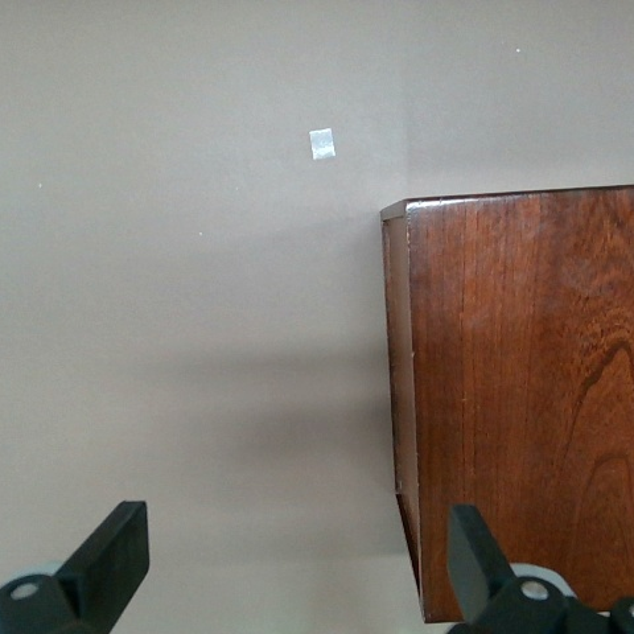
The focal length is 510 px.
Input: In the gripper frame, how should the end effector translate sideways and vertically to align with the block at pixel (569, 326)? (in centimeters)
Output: 18.5 right; 4.0 up
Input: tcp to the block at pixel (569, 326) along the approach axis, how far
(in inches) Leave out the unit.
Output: 8.5
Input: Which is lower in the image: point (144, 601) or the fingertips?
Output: point (144, 601)
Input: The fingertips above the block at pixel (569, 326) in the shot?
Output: no
